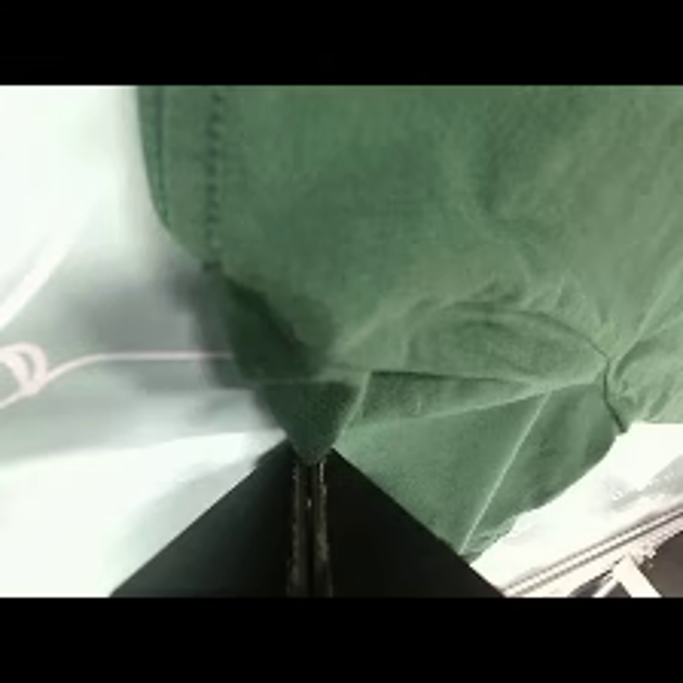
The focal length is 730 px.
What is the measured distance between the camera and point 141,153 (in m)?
0.10

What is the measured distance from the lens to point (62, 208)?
100 millimetres

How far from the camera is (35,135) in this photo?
9.1 centimetres

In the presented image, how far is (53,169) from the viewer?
0.10 m

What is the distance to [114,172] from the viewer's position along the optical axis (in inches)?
3.95

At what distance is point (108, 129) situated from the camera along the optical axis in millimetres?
96

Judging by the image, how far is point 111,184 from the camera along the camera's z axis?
0.10 m

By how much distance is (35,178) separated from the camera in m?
0.10
